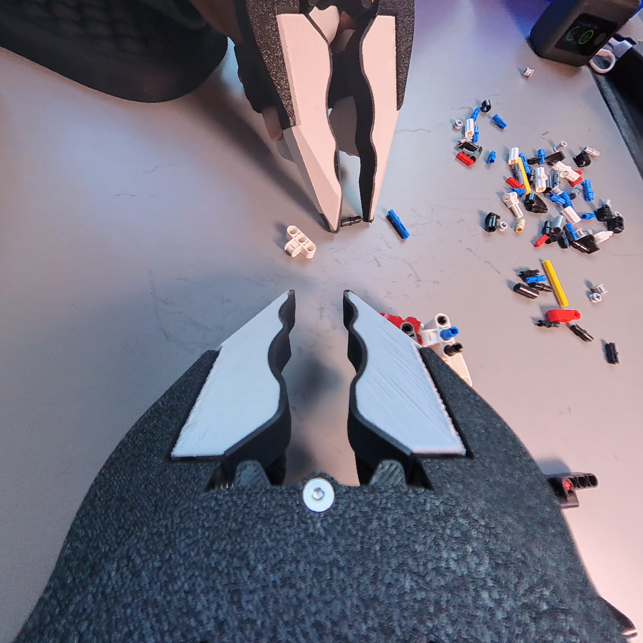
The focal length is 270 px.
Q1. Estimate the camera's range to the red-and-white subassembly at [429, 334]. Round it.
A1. Approx. 14 cm.

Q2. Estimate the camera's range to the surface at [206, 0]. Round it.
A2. Approx. 14 cm.

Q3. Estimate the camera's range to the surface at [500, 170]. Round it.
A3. Approx. 25 cm.

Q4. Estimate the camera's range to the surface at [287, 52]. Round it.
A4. Approx. 13 cm.

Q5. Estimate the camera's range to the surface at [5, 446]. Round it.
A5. Approx. 12 cm.

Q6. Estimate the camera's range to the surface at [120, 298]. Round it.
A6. Approx. 15 cm.

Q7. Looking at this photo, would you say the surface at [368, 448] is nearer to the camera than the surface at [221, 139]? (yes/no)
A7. Yes.

